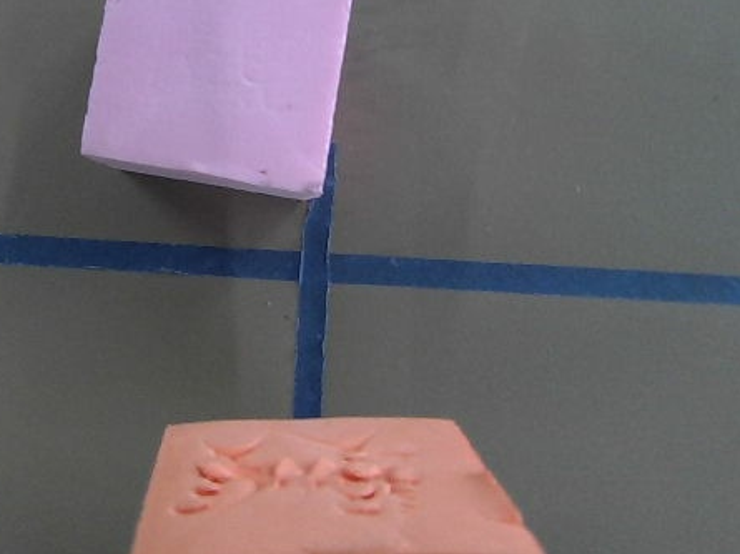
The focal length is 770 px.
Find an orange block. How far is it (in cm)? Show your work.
Location: (318, 494)
Opposite edges: (147, 494), (506, 494)
Apparent size = 506 - 147 = 359 px
Actual size ≈ 5.9 cm
Distance = focal length · actual size / apparent size = 770 · 5.9 / 359 = 12.7 cm
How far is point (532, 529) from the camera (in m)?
0.256
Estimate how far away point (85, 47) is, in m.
0.258
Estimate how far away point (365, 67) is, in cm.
26.2
